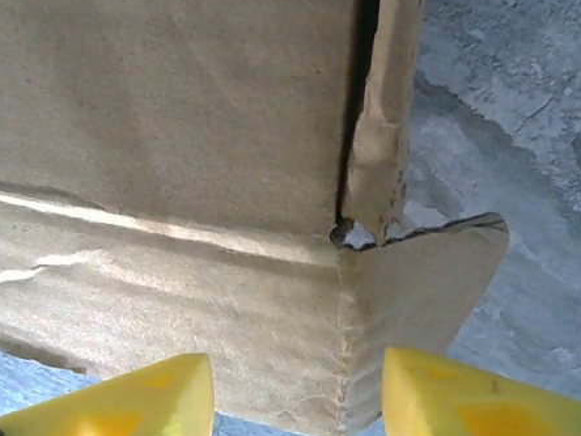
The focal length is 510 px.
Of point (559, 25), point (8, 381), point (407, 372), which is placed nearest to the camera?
point (407, 372)

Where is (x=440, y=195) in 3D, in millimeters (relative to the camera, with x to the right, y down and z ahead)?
(38, -6, 129)

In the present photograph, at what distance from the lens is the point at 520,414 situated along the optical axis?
7.2cm

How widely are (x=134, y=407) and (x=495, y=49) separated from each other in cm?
10.1

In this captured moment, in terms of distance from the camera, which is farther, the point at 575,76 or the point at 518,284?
the point at 518,284

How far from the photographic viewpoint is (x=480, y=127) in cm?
12.0

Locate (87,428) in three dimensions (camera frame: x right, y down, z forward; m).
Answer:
(-0.029, 0.030, 0.074)

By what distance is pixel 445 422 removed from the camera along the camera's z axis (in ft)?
0.220

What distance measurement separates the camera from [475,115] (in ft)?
0.390

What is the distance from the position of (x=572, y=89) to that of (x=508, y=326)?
0.063 m

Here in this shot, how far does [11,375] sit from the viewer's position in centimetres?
20.8

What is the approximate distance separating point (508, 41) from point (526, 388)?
7.4 cm

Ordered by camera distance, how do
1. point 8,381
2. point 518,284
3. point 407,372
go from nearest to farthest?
1. point 407,372
2. point 518,284
3. point 8,381

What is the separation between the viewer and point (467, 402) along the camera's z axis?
73 millimetres

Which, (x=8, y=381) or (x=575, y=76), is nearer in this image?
(x=575, y=76)

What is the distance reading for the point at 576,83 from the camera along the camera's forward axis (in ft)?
0.361

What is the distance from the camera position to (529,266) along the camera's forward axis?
5.09 inches

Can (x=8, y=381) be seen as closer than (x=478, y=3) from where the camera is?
No

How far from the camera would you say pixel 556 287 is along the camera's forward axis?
12.9cm

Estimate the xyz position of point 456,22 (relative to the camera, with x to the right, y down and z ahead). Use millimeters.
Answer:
(37, -44, 112)

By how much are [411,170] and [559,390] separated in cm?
7.3

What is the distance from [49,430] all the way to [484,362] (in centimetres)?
11.5

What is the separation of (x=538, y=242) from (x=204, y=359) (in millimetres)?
86
